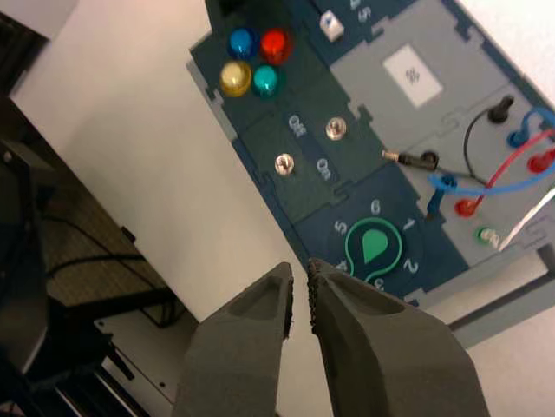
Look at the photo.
Query: Do you see a green knob anywhere?
Result: yep
Query: Taking 20 cm as the threshold, is the bottom switch at 284,163 beyond it from the camera?
Result: yep
